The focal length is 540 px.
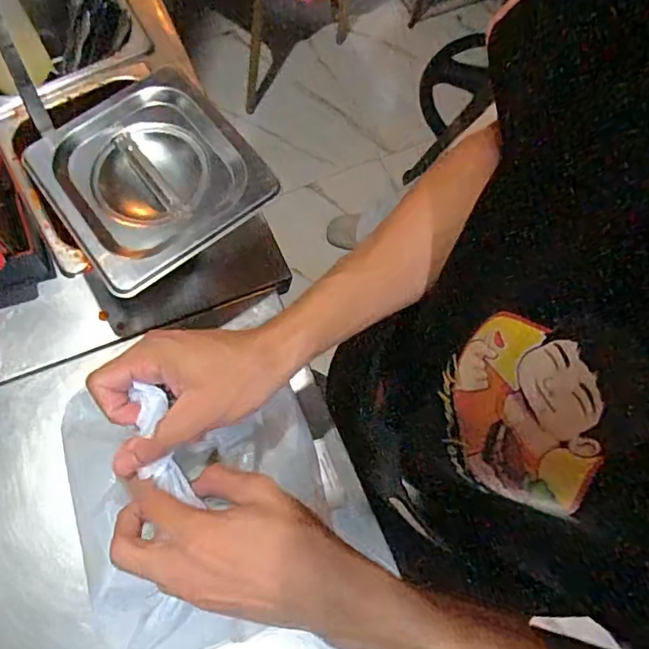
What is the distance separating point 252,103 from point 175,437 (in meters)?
1.54

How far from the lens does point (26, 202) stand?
0.43 metres

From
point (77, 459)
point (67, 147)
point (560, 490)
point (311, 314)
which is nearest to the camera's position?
point (560, 490)

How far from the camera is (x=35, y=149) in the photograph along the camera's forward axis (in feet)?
1.45

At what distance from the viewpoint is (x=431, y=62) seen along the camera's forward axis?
170.5 cm

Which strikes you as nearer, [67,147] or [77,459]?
[77,459]

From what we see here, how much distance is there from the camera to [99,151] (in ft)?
1.48

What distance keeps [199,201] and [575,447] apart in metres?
0.32

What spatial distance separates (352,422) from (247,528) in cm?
22.5

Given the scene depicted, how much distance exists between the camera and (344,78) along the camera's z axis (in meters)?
1.69

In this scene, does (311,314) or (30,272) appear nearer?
(311,314)

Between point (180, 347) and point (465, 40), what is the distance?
70.80 inches

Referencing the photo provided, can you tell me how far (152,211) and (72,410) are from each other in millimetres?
182

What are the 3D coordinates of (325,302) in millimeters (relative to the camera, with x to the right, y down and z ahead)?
(-2, -15, 358)

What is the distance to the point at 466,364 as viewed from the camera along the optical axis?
13.79 inches

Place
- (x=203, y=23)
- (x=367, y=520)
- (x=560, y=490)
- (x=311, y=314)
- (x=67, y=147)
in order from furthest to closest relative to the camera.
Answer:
(x=203, y=23) > (x=367, y=520) > (x=67, y=147) > (x=311, y=314) > (x=560, y=490)

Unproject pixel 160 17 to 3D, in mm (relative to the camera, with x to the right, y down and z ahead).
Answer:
(-220, -407, 684)

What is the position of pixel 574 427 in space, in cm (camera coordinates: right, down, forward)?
(11.7, 5.0, 28.2)

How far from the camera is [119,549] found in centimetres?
29.6

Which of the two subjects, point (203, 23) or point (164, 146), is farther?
point (203, 23)

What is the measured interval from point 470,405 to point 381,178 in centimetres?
137.7

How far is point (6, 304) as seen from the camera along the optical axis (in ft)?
1.77

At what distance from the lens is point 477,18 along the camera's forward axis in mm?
1807
